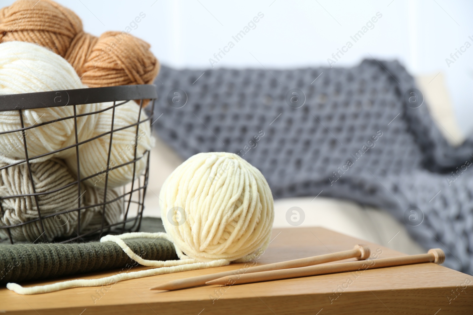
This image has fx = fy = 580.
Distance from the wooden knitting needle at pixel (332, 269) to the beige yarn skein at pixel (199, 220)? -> The distance separating the beige yarn skein at pixel (199, 220) and the wooden knitting needle at pixel (332, 269) is roughly 117 mm.
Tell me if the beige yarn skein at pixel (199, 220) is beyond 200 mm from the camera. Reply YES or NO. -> YES
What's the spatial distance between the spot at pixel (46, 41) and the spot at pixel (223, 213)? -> The real-world distance between the spot at pixel (46, 41) and the spot at pixel (223, 213) is approximately 248 mm.
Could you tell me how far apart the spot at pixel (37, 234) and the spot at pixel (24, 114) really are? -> The Euclidean distance from the spot at pixel (37, 234) to the spot at pixel (24, 114) measures 121 mm.
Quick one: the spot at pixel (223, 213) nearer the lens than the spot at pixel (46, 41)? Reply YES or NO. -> YES
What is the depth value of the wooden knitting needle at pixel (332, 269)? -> The camera's distance to the wooden knitting needle at pixel (332, 269) comes out to 483 mm.
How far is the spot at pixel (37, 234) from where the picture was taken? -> Along the camera's viewing axis, the spot at pixel (37, 234) is 537 mm out.
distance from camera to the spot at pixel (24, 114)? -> The distance from the camera to the spot at pixel (24, 114) is 480 mm.
